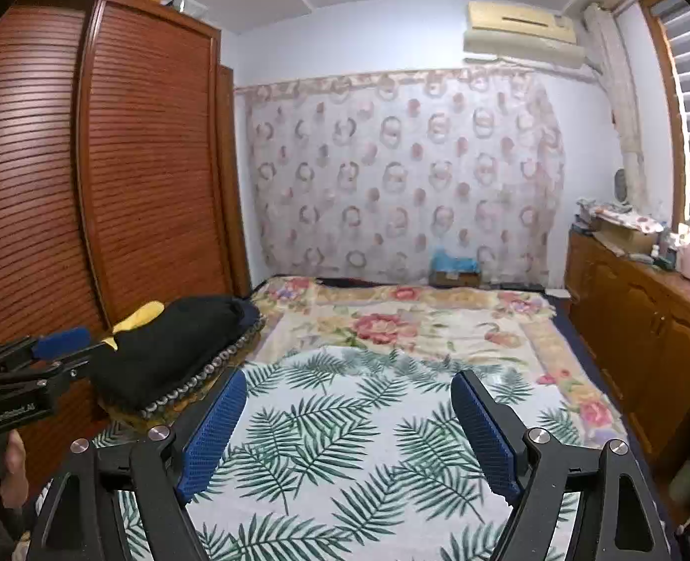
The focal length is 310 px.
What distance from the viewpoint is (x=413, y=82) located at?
1707mm

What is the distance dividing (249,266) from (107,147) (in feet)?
5.868

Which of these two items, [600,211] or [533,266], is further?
[533,266]

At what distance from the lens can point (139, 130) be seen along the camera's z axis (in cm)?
80.0

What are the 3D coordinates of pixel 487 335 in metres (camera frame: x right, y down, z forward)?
(0.532, 0.201, 1.050)

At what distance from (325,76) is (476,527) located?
2347mm

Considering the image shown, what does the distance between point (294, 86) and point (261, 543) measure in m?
2.383

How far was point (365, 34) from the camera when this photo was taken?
1662mm

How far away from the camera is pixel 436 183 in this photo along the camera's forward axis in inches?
75.40

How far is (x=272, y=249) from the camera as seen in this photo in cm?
235.6

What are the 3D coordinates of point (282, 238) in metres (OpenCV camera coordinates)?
(-0.479, -0.319, 2.305)

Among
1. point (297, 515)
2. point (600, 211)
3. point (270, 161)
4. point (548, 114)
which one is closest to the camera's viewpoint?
point (297, 515)

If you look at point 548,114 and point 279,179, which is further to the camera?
point 279,179

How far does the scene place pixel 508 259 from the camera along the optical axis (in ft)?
6.215

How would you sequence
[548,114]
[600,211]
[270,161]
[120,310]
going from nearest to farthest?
[120,310], [600,211], [548,114], [270,161]

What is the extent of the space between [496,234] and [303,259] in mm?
1414

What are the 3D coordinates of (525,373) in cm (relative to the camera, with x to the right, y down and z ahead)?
(55.7, 28.5, 80.0)

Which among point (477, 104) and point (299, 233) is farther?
point (299, 233)

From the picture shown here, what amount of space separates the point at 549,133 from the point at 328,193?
1.624 m

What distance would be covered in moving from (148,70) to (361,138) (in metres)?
1.453

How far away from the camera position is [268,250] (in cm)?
236.7

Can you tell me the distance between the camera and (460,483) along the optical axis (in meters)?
0.269

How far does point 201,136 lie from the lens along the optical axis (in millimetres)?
1131
